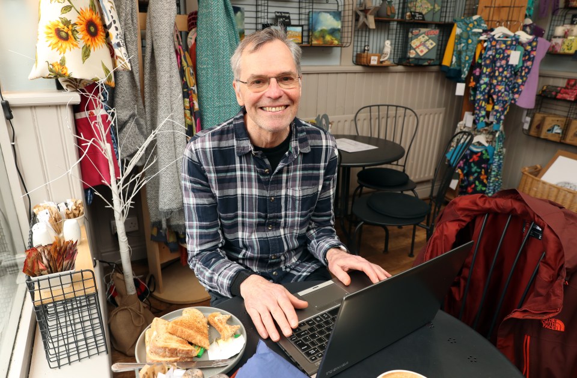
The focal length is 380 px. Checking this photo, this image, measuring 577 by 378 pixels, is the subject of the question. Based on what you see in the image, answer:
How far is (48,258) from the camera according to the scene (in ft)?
3.67

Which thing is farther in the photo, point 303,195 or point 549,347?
point 303,195

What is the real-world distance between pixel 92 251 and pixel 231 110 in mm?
990

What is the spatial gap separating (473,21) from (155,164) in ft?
9.54

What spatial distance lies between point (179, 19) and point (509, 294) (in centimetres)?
193

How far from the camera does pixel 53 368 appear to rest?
1.07m

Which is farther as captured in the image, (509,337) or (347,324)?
(509,337)

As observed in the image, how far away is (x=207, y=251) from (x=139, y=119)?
0.99 metres

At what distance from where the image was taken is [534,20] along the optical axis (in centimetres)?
360

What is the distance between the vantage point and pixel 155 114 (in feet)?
6.53

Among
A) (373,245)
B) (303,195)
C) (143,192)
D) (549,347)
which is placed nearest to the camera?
(549,347)

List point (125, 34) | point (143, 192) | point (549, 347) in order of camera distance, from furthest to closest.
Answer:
point (143, 192) > point (125, 34) > point (549, 347)

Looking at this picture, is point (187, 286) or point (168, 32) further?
point (187, 286)

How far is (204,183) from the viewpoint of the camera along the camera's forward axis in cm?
123

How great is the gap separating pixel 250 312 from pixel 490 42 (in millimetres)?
3243

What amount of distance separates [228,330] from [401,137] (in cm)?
310

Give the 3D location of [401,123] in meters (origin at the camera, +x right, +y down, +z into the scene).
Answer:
(1.04, -0.60, 3.54)

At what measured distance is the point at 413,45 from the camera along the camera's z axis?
329 cm

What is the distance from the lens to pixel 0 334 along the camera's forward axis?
1.10 meters

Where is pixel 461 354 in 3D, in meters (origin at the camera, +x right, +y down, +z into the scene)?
(0.38, 0.36, 0.84)

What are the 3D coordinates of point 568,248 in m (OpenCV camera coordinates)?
(0.71, 0.15, 0.97)

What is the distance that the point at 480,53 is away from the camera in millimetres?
3268

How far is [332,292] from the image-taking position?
3.30 ft
